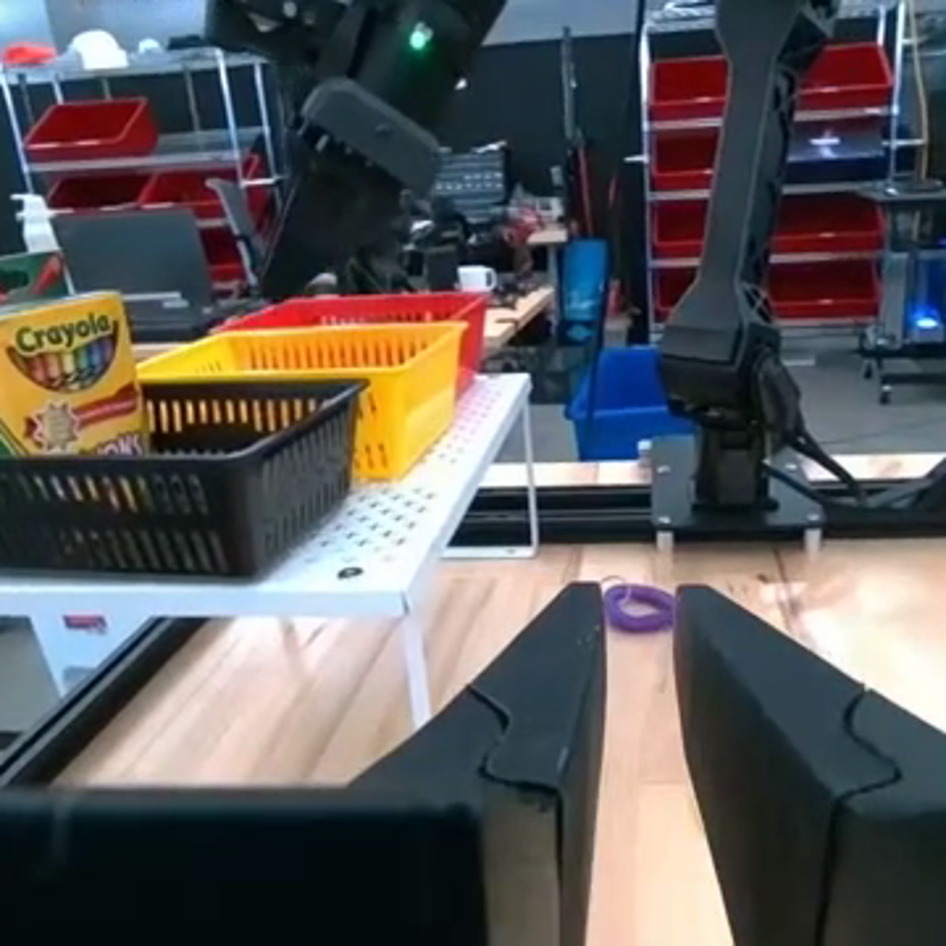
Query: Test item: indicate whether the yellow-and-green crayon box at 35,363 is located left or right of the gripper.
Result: left
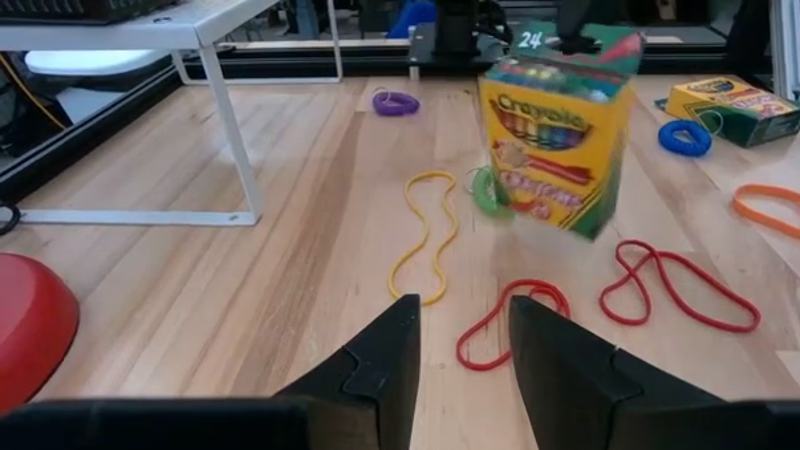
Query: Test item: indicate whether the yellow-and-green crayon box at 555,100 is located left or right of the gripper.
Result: right
